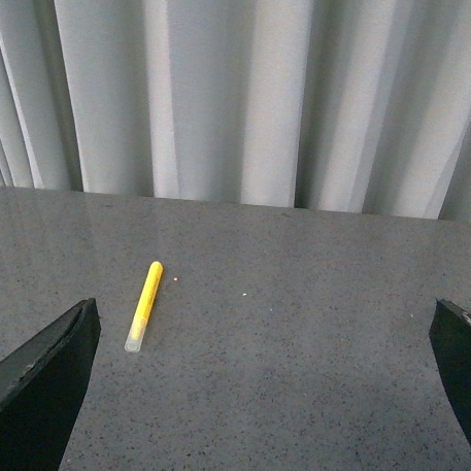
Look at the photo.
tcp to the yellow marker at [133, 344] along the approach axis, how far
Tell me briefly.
It's 21.8 centimetres.
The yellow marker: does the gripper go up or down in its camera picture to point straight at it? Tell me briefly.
Go down.
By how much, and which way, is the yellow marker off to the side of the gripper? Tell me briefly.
9.8 centimetres left or so.
